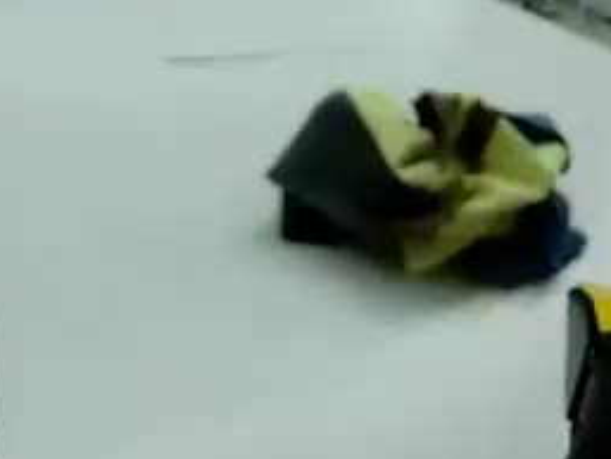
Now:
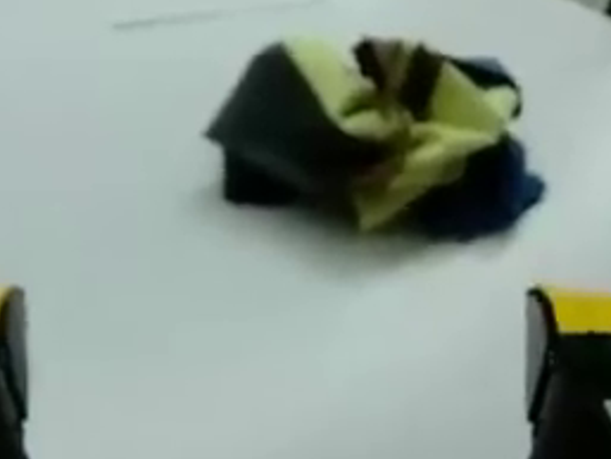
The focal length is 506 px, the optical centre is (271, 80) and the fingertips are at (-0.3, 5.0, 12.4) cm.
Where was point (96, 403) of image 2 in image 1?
[135, 423]
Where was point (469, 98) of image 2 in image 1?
[521, 153]
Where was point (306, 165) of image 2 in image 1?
[362, 210]
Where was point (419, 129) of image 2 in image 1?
[472, 181]
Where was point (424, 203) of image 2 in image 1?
[471, 251]
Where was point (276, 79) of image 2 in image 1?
[340, 127]
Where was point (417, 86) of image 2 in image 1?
[472, 139]
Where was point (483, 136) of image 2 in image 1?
[532, 191]
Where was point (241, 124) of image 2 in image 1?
[302, 168]
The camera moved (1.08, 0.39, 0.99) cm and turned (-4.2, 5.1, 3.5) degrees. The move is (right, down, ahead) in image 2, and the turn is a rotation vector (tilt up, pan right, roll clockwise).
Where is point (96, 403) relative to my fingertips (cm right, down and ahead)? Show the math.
Same point in image 1: (135, 423)
Lens distortion: too large to triangulate
Depth by eye: about 16.9 cm
Right of the camera: about -7.2 cm
Down from the camera: about 13.4 cm
From the fingertips = (right, down, depth) - fingertips = (-7.2, 13.4, 16.9) - (-0.3, 5.0, 12.4) = (-6.9, 8.4, 4.5) cm
Between the fingers? no
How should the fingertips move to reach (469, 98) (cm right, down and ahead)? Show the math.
Same point in image 1: (521, 153)
Lens distortion: too large to triangulate
Depth by eye: about 27.7 cm
Right of the camera: about 11.5 cm
Down from the camera: about 1.1 cm
From the fingertips = (right, down, depth) - fingertips = (11.5, 1.1, 27.7) - (-0.3, 5.0, 12.4) = (11.8, -3.9, 15.3) cm
Between the fingers? no
